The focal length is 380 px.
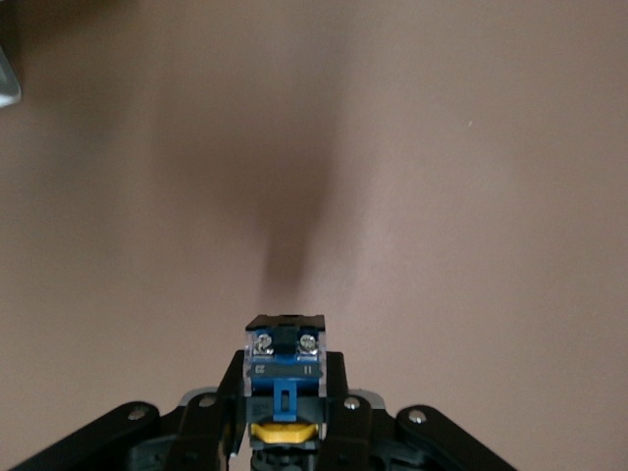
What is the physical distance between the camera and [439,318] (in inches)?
11.77

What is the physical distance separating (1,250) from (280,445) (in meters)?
0.295

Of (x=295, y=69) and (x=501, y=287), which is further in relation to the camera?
(x=501, y=287)

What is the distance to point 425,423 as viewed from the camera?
4.14 inches

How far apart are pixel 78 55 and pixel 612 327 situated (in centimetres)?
45.5

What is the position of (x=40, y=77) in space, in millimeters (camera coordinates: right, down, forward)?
(-201, -116, 274)

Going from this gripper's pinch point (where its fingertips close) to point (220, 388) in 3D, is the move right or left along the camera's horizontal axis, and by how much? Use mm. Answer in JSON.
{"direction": "left", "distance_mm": 22}

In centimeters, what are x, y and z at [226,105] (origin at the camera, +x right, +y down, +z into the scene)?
(-6.6, -9.6, 27.6)

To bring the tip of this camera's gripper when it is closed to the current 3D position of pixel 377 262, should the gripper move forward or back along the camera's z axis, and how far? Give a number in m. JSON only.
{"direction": "forward", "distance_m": 0.129}

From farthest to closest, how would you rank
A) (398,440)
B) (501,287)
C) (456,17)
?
(501,287) > (456,17) > (398,440)

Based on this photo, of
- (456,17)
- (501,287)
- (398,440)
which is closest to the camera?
(398,440)

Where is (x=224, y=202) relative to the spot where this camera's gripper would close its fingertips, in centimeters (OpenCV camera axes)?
(-5.9, -8.6, 12.3)

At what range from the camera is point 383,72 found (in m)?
0.271

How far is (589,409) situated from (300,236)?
0.908ft

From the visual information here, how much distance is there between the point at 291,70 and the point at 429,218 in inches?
5.84

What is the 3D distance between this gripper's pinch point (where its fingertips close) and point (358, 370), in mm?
157

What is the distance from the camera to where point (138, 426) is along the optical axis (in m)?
0.105

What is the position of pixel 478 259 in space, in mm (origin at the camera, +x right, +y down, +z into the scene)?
(125, 17, 292)

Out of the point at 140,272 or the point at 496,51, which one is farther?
the point at 140,272

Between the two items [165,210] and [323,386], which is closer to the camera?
[323,386]

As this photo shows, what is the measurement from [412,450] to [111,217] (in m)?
0.272

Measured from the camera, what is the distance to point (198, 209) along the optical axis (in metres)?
0.287

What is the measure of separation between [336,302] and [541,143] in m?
0.194

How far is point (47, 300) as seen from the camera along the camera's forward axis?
0.300m

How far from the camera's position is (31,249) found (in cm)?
29.4

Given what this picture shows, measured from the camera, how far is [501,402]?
1.015ft

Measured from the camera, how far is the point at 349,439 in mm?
95
